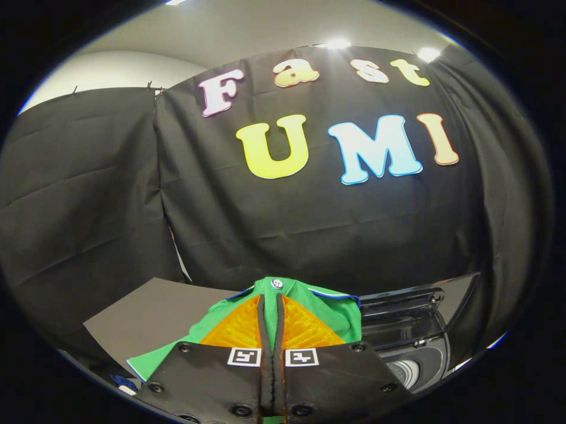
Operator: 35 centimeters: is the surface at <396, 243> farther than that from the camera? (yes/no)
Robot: Yes
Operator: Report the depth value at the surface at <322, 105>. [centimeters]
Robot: 74.6 centimeters or so.
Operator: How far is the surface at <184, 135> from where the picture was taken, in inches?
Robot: I'd estimate 33.5 inches.
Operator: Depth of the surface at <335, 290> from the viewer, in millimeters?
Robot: About 863 millimeters.
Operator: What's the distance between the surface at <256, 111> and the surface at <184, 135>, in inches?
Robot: Close to 15.8 inches.
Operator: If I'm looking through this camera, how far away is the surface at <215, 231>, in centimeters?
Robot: Roughly 92.6 centimeters.
